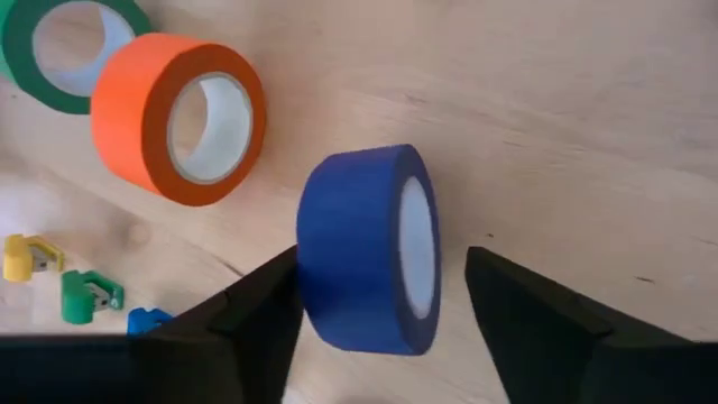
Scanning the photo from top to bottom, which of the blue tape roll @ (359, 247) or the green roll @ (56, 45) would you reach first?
the green roll
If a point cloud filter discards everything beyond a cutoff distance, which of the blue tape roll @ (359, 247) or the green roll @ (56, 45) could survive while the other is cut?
the blue tape roll
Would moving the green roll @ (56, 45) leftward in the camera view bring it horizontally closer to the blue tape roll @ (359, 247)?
no
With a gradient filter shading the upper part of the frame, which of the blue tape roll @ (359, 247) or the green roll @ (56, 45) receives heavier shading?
the green roll
